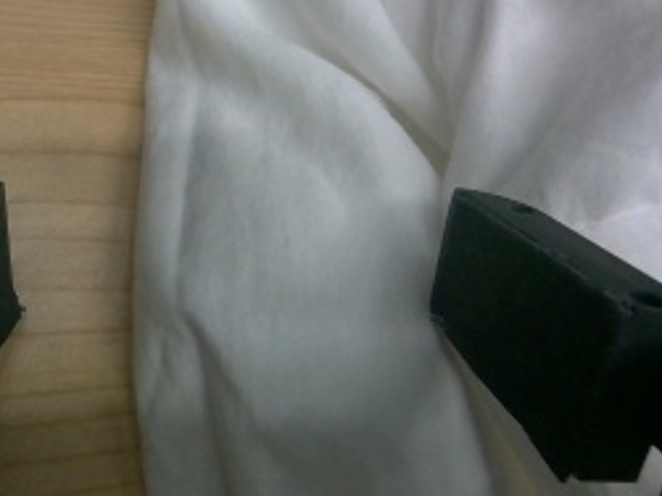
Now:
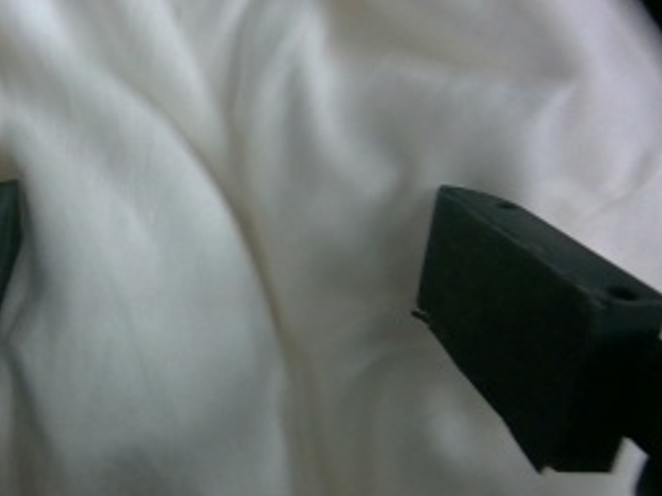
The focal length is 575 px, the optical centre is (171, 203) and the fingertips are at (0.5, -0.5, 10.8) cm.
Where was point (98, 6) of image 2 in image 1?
out of view
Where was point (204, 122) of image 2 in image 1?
[401, 76]
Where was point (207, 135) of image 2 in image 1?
[404, 90]
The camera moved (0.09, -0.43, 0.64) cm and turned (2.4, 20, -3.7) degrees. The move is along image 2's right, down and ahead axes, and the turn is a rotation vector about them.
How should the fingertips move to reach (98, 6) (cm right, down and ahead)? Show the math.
Same point in image 1: out of view, so can't triangulate
Estimated depth ≈ 11.0 cm
Right of the camera = (x - centre x) * depth / focal length = (98 - 171) * 11.0 / 575 = -1.4 cm
Down from the camera = (y - centre y) * depth / focal length = (6 - 203) * 11.0 / 575 = -3.8 cm
Offset = (right, down, depth) - fingertips = (-1.4, -3.8, 11.0) - (0.5, -0.5, 10.8) = (-1.9, -3.3, 0.2) cm
Between the fingers? no
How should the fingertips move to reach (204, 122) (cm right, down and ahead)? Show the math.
Same point in image 1: (401, 76)
Lens distortion: too large to triangulate
Estimated depth ≈ 11.4 cm
Right of the camera = (x - centre x) * depth / focal length = (204 - 171) * 11.4 / 575 = 0.7 cm
Down from the camera = (y - centre y) * depth / focal length = (122 - 203) * 11.4 / 575 = -1.6 cm
Offset = (right, down, depth) - fingertips = (0.7, -1.6, 11.4) - (0.5, -0.5, 10.8) = (0.2, -1.1, 0.6) cm
Between the fingers? maybe
